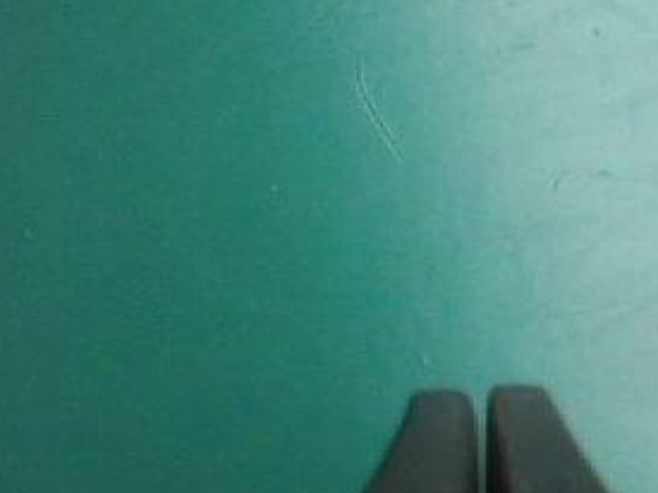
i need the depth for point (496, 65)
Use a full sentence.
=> The range from the camera to point (496, 65) is 22.8cm.
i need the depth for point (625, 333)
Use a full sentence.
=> The range from the camera to point (625, 333) is 21.2cm.
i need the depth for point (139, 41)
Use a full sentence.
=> The range from the camera to point (139, 41) is 24.4cm.
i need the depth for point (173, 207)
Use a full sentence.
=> The range from the camera to point (173, 207) is 23.4cm.
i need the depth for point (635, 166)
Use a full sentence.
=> The range from the camera to point (635, 166) is 21.8cm.
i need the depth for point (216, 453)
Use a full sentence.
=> The range from the camera to point (216, 453) is 22.2cm.
